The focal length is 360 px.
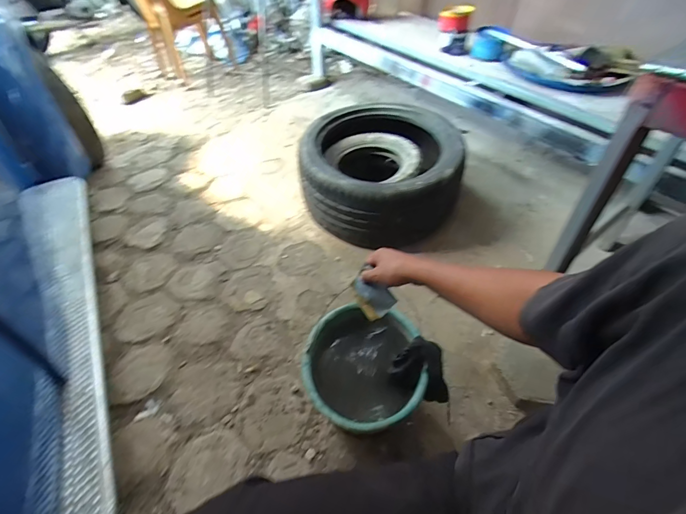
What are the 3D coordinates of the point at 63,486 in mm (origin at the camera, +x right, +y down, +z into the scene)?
(-510, 418, 648)

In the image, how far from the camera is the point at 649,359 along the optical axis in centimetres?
20.7

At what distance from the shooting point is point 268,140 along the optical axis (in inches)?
69.01

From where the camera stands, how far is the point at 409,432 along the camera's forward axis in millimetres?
902

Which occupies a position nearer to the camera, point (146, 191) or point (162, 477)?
point (162, 477)

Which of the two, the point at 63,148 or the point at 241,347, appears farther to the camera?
the point at 63,148

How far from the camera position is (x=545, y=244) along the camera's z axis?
122.1cm

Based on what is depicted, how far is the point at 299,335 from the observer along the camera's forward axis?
108.1 cm

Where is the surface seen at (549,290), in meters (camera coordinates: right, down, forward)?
(0.223, 0.036, 0.383)

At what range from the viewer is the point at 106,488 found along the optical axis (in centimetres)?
65.6

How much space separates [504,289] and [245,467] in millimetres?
750

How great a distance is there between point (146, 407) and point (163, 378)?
8.8 centimetres

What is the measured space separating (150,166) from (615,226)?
1902 mm

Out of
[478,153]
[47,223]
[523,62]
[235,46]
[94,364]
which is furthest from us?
[235,46]

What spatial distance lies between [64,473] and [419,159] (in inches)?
49.40

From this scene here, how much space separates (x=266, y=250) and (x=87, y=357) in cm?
63.9

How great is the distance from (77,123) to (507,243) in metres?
1.76

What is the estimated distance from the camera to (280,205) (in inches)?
60.49

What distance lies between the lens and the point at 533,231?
1.27 meters

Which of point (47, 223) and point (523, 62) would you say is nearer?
point (47, 223)

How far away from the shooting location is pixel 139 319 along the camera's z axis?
114.0cm

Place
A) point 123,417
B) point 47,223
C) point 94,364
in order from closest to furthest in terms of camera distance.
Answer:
point 94,364 → point 123,417 → point 47,223

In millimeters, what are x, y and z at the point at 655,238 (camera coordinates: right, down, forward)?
(211, -13, 240)
